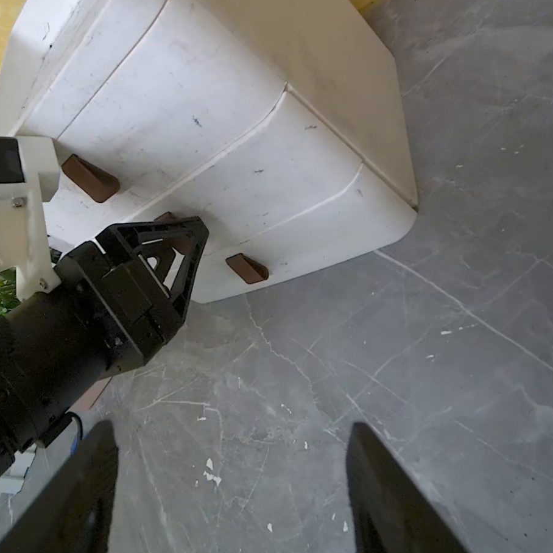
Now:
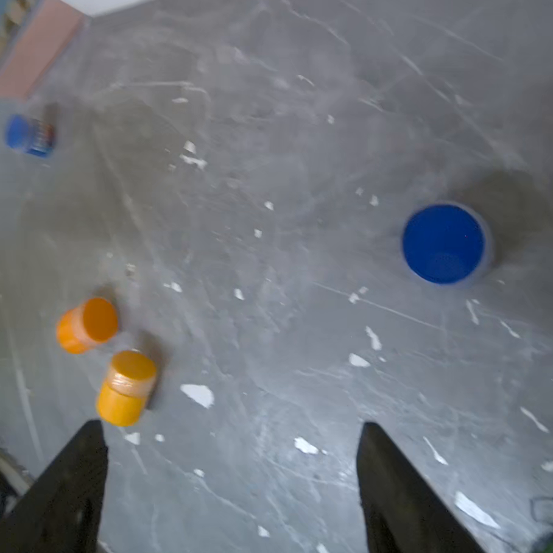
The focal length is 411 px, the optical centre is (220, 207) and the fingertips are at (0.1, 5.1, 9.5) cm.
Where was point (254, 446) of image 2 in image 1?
out of view
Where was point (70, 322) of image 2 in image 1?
out of view
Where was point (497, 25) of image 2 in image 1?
[399, 375]
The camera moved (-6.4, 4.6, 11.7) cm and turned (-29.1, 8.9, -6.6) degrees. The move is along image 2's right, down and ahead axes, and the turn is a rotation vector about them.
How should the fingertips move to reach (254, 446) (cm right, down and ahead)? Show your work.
Match in image 1: out of view, so can't triangulate
Estimated depth: about 23.8 cm
Right of the camera: about 2.0 cm
Down from the camera: about 12.9 cm
Offset = (right, down, depth) - fingertips = (2.0, 12.9, 23.8) - (0.1, 5.1, 9.5) = (1.9, 7.8, 14.3) cm
Between the fingers? no
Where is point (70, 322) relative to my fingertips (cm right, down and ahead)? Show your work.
Match in image 1: out of view, so can't triangulate
Estimated depth: about 30.9 cm
Right of the camera: about -11.2 cm
Down from the camera: about 8.1 cm
Offset = (right, down, depth) - fingertips = (-11.2, 8.1, 30.9) - (0.1, 5.1, 9.5) = (-11.3, 3.0, 21.4) cm
Between the fingers? no
